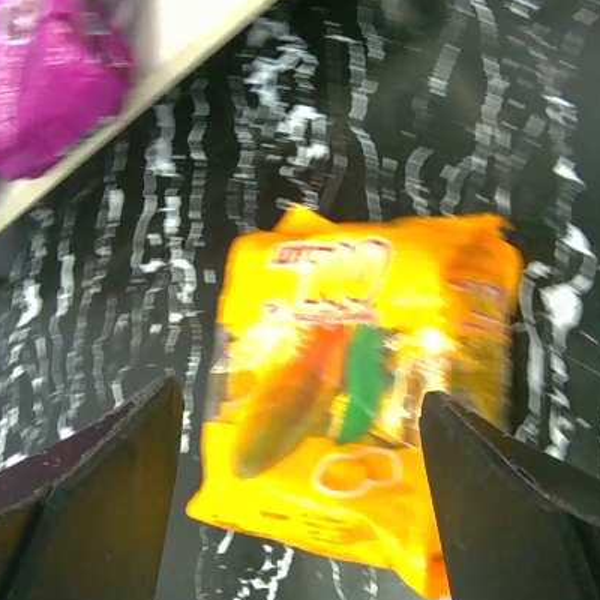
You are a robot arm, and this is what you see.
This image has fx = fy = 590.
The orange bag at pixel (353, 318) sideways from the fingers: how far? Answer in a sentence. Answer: I'd say 24 mm to the right.
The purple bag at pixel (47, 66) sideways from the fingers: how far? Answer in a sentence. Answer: I'd say 133 mm to the left.
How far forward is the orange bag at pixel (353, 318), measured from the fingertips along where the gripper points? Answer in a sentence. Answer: That'd be 82 mm.
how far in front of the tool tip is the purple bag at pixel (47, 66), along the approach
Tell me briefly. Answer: Approx. 227 mm.
